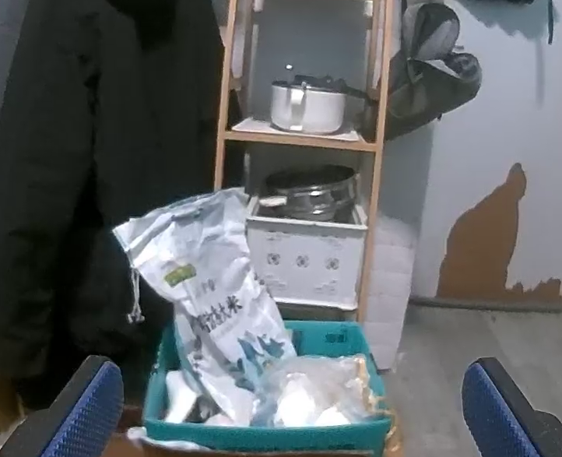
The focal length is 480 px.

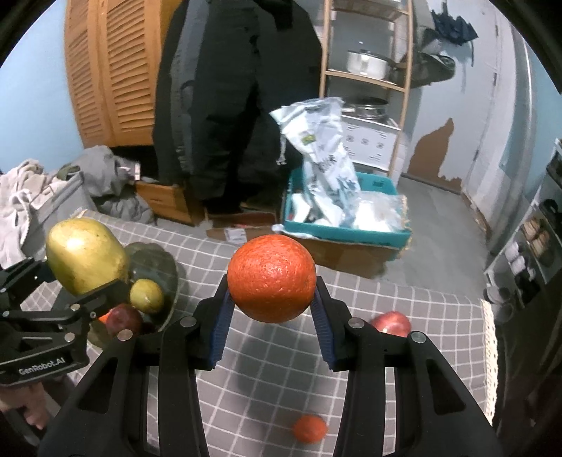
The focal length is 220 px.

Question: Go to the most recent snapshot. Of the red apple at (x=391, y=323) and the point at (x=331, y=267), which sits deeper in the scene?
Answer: The point at (x=331, y=267) is further.

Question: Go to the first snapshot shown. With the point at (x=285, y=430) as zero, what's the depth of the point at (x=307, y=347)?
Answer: It's 24.8 cm deeper.

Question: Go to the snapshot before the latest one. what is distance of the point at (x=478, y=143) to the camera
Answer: Depth: 160.7 cm.

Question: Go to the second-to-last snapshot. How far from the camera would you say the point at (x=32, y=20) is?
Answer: Depth: 64.3 cm.

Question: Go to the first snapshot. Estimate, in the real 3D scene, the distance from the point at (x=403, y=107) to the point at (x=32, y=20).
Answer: Looks like 69.3 cm.

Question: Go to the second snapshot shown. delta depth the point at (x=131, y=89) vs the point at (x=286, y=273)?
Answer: 48.6 cm, approximately.

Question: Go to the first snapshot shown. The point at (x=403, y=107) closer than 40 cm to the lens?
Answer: No.

